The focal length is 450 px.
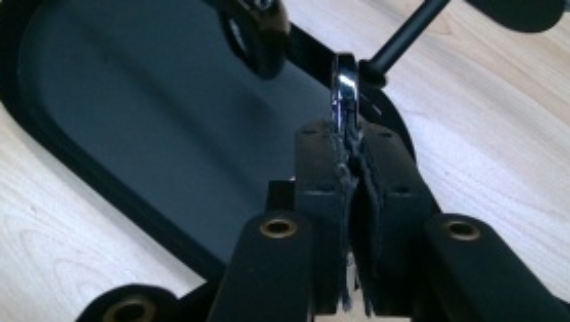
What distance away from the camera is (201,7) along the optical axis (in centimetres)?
31.4

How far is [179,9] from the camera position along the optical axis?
315 mm

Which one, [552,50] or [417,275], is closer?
[417,275]

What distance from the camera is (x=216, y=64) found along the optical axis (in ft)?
1.01

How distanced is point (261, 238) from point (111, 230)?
24.7 centimetres

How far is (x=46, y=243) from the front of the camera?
0.956ft

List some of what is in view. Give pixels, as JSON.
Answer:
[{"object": "ring", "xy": [345, 89]}]

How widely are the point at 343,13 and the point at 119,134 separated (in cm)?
17.6

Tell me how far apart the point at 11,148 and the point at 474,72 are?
319mm

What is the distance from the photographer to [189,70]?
30.7 cm

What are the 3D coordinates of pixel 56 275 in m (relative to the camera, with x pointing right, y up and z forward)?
(-0.142, -0.071, 0.287)

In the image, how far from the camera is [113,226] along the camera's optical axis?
0.29 meters

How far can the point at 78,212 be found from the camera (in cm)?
29.4

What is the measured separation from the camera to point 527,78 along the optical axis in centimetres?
30.1

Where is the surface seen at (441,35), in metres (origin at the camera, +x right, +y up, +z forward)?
(0.112, 0.089, 0.309)

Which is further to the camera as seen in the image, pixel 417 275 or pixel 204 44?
pixel 204 44

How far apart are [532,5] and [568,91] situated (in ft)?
0.77

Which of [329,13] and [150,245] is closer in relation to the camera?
[150,245]
